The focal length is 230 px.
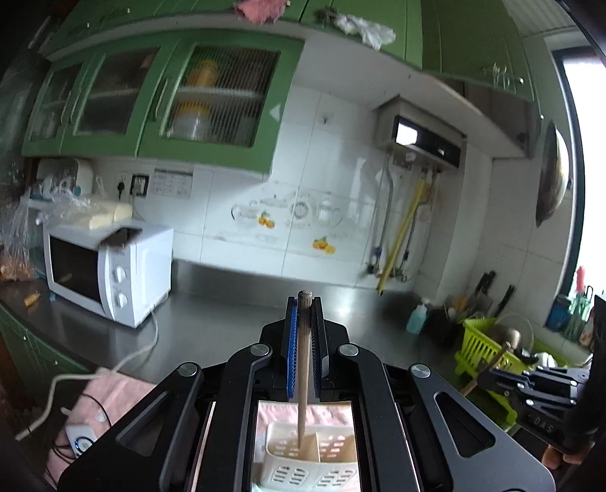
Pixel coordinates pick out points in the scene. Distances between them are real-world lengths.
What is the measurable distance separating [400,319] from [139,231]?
1.122m

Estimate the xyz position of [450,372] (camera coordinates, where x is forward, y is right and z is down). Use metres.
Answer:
(0.606, 0.502, 0.446)

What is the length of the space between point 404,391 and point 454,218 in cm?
103.4

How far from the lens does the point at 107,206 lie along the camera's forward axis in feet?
1.875

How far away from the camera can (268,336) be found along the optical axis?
0.092 metres

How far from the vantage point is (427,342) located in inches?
32.38

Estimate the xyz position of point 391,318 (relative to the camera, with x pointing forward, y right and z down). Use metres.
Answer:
(1.024, 0.412, 0.352)

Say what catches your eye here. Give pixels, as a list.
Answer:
- thin wooden stick (303, 363)
- white slotted utensil caddy (311, 462)

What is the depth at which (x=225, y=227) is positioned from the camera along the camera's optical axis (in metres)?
0.852

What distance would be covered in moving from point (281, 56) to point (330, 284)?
2.778ft

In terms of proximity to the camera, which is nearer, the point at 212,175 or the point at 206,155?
the point at 206,155

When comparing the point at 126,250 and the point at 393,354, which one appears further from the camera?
the point at 393,354

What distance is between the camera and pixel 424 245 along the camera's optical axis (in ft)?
3.334

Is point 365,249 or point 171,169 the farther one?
point 365,249

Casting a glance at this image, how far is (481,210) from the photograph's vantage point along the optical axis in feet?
2.876

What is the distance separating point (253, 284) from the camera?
0.898 meters

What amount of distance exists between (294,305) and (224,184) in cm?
80.5

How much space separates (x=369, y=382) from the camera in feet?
0.199
